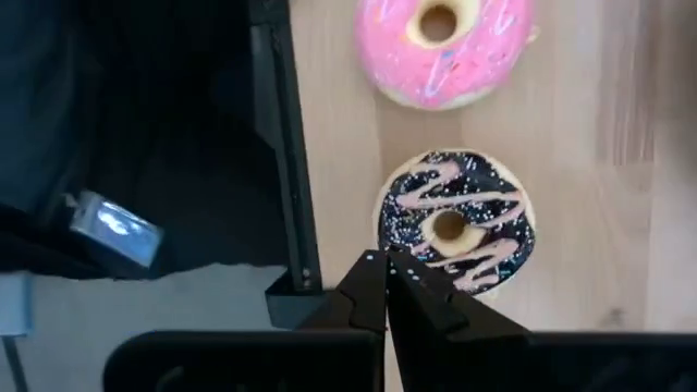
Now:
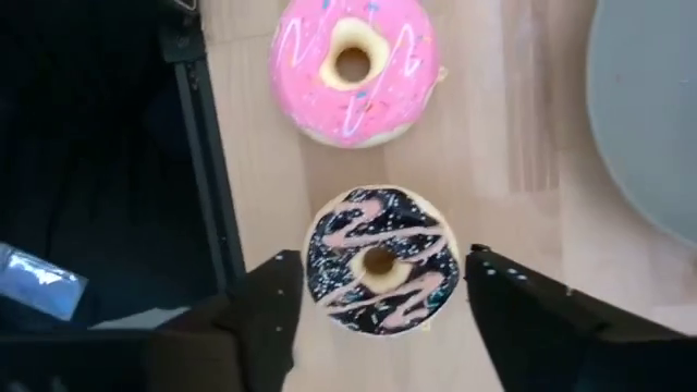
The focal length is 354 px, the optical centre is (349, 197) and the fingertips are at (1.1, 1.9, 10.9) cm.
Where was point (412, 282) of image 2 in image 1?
[484, 248]
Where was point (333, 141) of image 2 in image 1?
[414, 101]
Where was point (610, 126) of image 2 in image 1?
out of view
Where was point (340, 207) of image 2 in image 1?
[416, 168]
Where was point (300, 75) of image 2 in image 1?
[385, 33]
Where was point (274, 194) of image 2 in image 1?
[349, 152]
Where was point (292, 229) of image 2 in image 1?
[363, 187]
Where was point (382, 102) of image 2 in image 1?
[469, 62]
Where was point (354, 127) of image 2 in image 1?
[437, 88]
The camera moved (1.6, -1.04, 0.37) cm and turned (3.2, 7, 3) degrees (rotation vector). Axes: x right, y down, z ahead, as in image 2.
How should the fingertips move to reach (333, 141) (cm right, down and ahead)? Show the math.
Match in image 1: (414, 101)
Lens distortion: small
Without the rotation = (414, 101) rotated by (-3.2, -7, -3) degrees = (365, 121)
Disparity in x = 365 - 333 = 32 px
Pixels from centre = 365 - 349 = 16 px
Depth = (focal length * move right - pixels from centre * move ahead) / disparity = (354 * 1.6 - 16 * 0.37) / 32 = (566.4 - 5.92) / 32 = 560.48 / 32 = 17.5 cm
Right of the camera = (x - centre x) * depth / focal length = (333 - 349) * 17.5 / 354 = -0.8 cm
Down from the camera = (y - centre y) * depth / focal length = (141 - 197) * 17.5 / 354 = -2.8 cm
From the fingertips = (right, down, depth) - fingertips = (-0.8, -2.8, 17.5) - (1.1, 1.9, 10.9) = (-1.9, -4.7, 6.6) cm
Is that point where the fingertips would close? no
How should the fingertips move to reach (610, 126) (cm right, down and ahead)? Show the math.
Match in image 1: out of view, so can't triangulate
Depth by eye: about 17.6 cm
Right of the camera: about 13.2 cm
Down from the camera: about -3.6 cm
From the fingertips = (right, down, depth) - fingertips = (13.2, -3.6, 17.6) - (1.1, 1.9, 10.9) = (12.1, -5.5, 6.7) cm
Is that point where the fingertips would close? no
